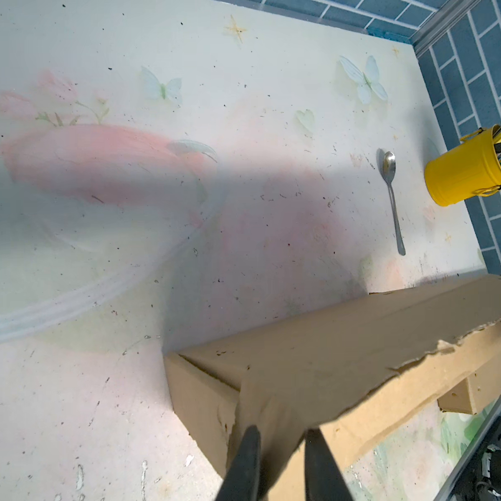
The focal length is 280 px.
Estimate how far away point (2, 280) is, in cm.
21.2
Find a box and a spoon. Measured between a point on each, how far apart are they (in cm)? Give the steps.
Box: pixel (484, 385), depth ≈ 43.8 cm
Spoon: pixel (389, 160), depth ≈ 47.5 cm
Gap in the image plane ≈ 36.6 cm
Depth gap = 47.5 − 43.8 = 3.7 cm
Straight-line distance = √(gap in the image plane² + depth gap²) = √(36.6² + 3.7²) = 36.8 cm
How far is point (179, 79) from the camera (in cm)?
31.6
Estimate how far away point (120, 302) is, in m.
0.25
